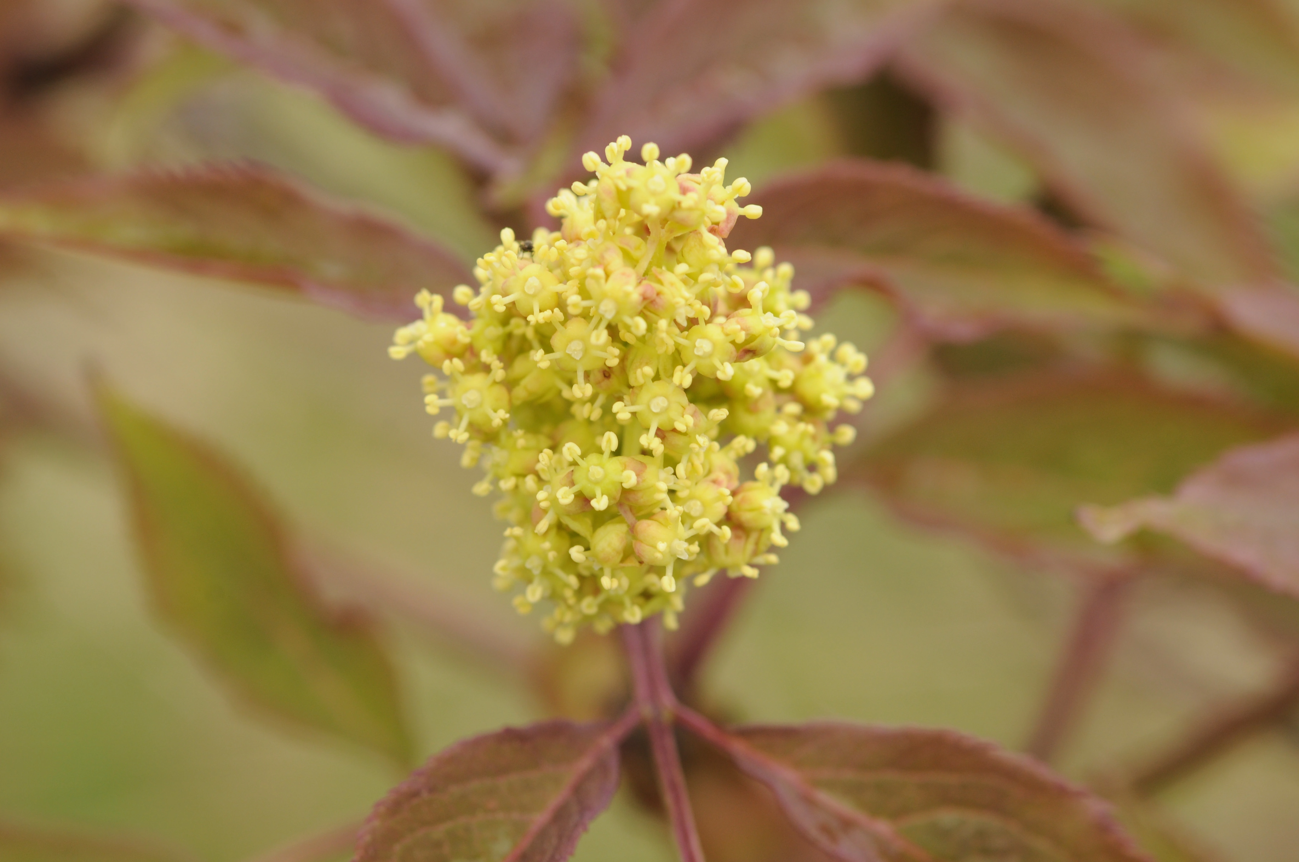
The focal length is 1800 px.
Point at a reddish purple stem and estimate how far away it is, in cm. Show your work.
Pixel: (1078, 665)
Endpoints: (1039, 760), (1116, 575)
Span in pixels = √((1116 − 1039)² + (760 − 575)²) = 200 px
Physical span ≈ 2.5 cm
Distance = focal length × physical span ÷ span in pixels = 1800 × 2.5 ÷ 200 = 22.5 cm
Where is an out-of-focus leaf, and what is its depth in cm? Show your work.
Pixel: (1050, 456)
Endpoints: (851, 475), (1280, 425)
Span in pixels = √((1280 − 851)² + (475 − 425)²) = 432 px
Physical span ≈ 4.7 cm
Distance = focal length × physical span ÷ span in pixels = 1800 × 4.7 ÷ 432 = 19.6 cm
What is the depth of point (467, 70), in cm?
18.9
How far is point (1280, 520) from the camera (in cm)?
16.5
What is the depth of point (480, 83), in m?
0.190
